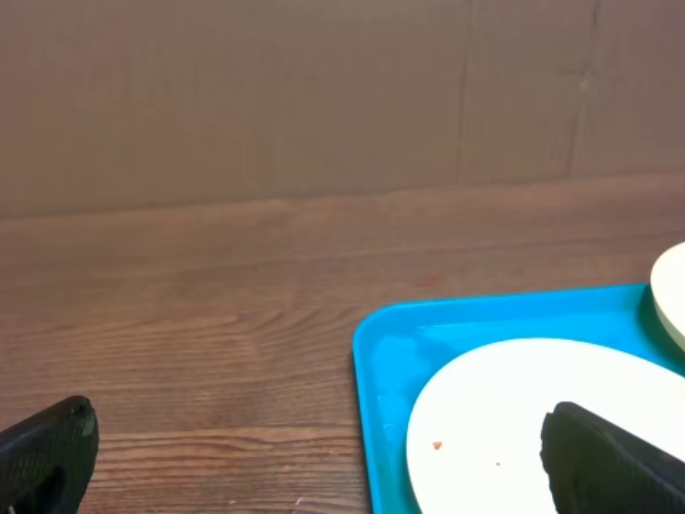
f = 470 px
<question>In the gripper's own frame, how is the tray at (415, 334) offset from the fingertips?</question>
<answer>Right 7.2 centimeters, down 13.7 centimeters and forward 22.3 centimeters</answer>
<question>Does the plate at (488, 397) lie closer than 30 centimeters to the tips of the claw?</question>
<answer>Yes</answer>
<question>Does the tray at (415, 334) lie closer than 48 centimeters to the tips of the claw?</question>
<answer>Yes</answer>
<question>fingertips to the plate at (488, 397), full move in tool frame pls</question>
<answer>Right 10.6 centimeters, down 13.6 centimeters and forward 15.4 centimeters</answer>
